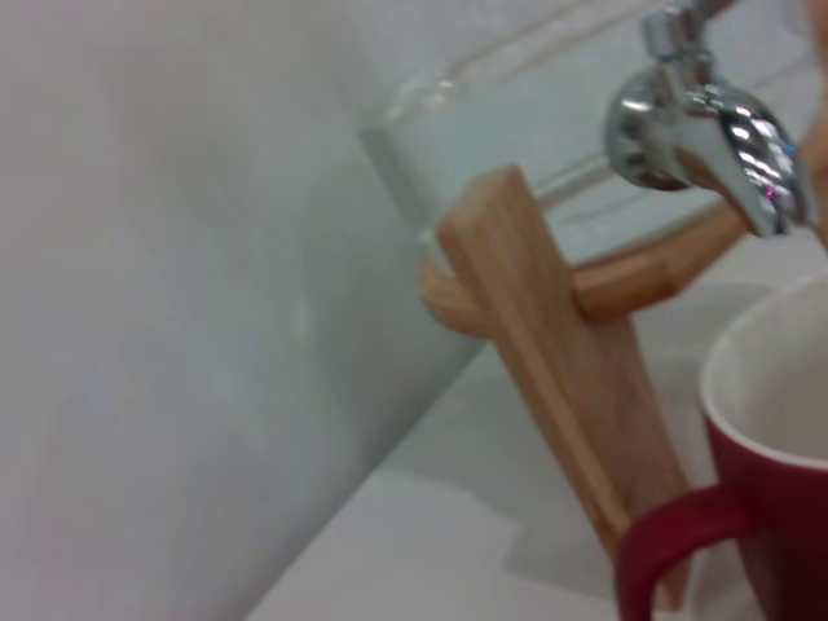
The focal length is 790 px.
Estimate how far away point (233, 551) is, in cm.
36.0
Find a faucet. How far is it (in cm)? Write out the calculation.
Position in the image: (682, 130)
Endpoints: (625, 176), (762, 103)
Apparent size = √((762 - 625)² + (176 - 103)²) = 155 px
Actual size ≈ 4.1 cm
Depth = focal length · actual size / apparent size = 790 · 4.1 / 155 = 20.9 cm
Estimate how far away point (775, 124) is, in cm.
18.2
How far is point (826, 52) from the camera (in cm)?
24.2
